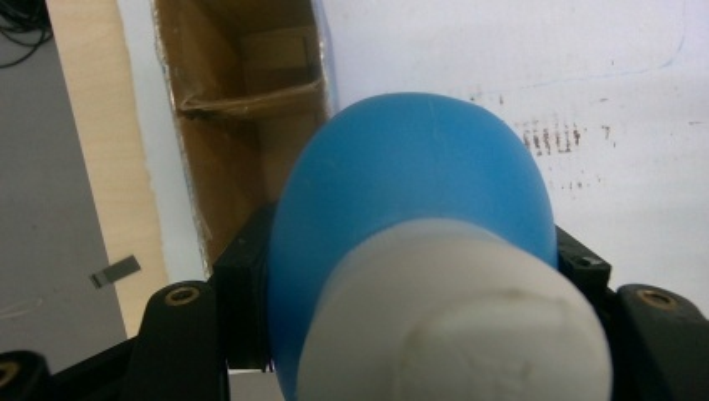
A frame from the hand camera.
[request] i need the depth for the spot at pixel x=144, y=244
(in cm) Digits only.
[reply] 44.2
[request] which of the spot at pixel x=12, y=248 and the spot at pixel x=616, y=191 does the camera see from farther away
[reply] spot at pixel x=12, y=248
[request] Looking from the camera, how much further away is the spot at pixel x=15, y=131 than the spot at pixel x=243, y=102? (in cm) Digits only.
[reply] 79.9
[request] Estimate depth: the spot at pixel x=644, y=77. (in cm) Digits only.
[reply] 39.2
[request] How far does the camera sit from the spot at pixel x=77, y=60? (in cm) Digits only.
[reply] 41.1
